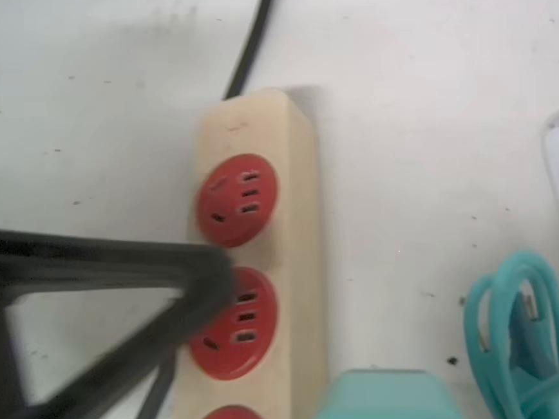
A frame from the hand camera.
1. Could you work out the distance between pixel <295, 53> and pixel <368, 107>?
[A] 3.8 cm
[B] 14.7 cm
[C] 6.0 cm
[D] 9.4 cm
[C]
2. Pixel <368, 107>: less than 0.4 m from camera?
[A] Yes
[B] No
[A]
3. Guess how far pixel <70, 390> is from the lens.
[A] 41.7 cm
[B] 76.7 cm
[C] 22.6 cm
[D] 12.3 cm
[D]
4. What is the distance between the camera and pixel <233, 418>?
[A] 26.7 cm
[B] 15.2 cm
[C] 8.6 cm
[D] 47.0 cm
[B]
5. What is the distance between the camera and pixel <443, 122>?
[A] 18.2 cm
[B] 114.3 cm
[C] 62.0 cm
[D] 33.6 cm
[A]
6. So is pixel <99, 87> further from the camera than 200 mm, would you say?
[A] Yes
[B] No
[A]
